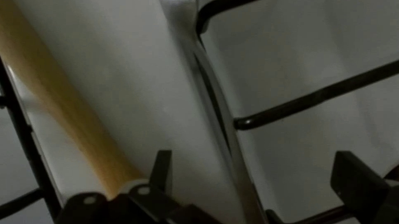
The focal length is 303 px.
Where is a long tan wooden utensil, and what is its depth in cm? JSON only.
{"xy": [48, 90], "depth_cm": 15.8}
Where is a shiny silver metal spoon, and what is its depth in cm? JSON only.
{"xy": [224, 107], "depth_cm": 17.9}
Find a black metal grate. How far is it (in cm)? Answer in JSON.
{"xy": [340, 88], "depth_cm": 15.4}
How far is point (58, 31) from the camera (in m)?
0.170
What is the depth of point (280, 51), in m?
0.197
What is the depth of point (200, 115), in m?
0.177
